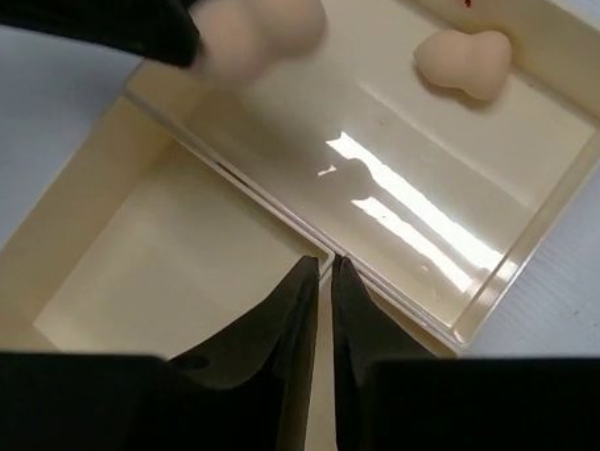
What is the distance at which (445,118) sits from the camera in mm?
314

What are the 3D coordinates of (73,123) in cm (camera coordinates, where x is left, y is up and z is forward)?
(15.7, 7.1, 37.2)

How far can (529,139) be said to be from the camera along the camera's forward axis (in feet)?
0.990

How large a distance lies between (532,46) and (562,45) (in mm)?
22

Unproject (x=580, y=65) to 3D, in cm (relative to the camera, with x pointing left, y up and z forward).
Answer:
(-15.3, 8.7, 26.4)

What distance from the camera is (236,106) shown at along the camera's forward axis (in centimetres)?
34.4

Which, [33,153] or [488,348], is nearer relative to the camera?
[488,348]

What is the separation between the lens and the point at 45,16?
0.545 feet

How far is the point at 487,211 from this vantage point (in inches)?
11.87

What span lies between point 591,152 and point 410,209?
10.6 centimetres

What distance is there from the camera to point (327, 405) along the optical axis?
30.9 cm

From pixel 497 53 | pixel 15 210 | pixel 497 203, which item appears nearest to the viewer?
pixel 497 53

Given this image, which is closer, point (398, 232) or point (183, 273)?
point (398, 232)

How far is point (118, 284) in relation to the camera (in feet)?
1.130

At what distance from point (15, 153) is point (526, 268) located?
35.3cm

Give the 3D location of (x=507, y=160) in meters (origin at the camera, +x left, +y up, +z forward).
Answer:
(-0.126, 0.040, 0.303)

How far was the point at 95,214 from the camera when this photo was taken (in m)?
0.334

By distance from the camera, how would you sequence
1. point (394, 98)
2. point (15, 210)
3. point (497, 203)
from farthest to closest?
point (15, 210) → point (394, 98) → point (497, 203)

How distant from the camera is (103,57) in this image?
0.374 meters

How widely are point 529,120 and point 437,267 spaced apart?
107 millimetres

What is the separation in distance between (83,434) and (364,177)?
28.9cm

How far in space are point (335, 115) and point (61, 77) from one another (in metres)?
0.202

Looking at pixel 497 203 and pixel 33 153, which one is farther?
pixel 33 153
